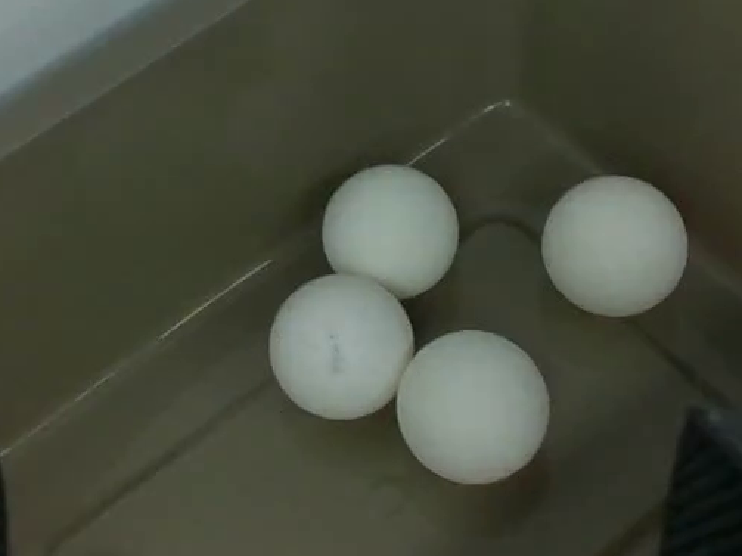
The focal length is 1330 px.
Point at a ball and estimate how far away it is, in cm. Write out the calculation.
Location: (471, 394)
Opposite edges: (473, 331), (473, 484)
Size in the image = 484 - 331 = 153 px
Real size ~ 4.0 cm
Depth = focal length * real size / size in the image = 1330 * 4.0 / 153 = 34.8 cm
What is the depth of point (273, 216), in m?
0.411
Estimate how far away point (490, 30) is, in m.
0.427
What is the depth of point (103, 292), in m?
0.383
